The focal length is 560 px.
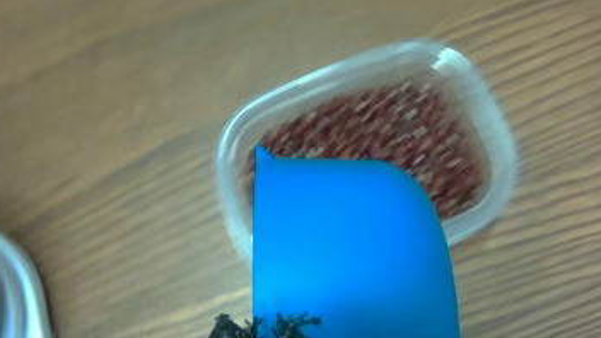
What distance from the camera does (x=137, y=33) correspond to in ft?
1.394

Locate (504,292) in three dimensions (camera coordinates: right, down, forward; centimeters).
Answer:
(12.7, 7.7, 35.5)

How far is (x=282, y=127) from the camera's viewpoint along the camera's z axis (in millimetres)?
344

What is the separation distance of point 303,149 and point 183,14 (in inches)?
6.48

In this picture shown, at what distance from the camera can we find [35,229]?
1.292 ft

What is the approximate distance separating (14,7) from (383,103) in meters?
0.318

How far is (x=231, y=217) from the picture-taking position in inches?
12.27

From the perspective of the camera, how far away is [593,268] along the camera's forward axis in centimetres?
35.3

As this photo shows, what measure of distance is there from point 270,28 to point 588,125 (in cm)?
23.0

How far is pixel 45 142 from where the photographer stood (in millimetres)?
410

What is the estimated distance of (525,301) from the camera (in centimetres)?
35.2

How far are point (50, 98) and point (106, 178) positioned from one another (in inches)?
3.31

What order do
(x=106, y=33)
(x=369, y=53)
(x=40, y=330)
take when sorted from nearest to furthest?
(x=369, y=53) < (x=40, y=330) < (x=106, y=33)

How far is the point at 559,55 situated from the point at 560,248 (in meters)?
0.133

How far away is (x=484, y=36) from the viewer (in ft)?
1.300

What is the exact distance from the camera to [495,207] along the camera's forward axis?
298mm

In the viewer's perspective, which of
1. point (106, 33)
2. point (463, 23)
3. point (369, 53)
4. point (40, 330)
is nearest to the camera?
point (369, 53)

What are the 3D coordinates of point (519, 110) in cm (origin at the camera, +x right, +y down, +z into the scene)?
(14.8, -4.0, 38.1)

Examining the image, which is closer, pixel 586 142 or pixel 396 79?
pixel 396 79

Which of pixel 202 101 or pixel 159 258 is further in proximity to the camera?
pixel 202 101

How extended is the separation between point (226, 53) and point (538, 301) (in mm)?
271

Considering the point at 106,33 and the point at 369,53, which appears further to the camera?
the point at 106,33

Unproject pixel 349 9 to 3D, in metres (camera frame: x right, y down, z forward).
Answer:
(0.036, -0.119, 0.412)
